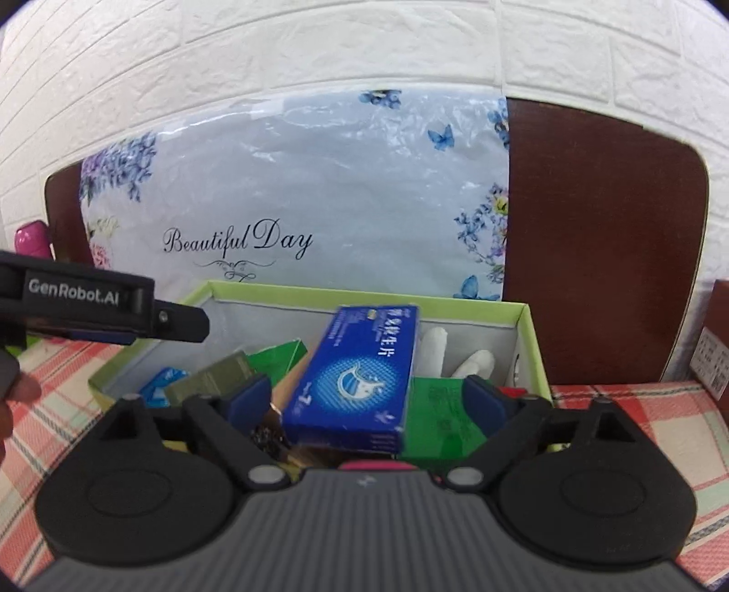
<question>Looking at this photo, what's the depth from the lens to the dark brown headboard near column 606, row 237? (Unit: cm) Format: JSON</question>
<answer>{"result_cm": 21.8}</answer>
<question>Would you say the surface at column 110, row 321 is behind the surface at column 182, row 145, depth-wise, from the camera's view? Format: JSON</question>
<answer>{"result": false}</answer>
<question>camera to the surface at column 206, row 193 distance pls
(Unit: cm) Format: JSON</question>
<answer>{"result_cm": 27.3}</answer>
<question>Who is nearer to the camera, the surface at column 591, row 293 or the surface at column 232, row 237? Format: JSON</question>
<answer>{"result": "surface at column 591, row 293"}</answer>
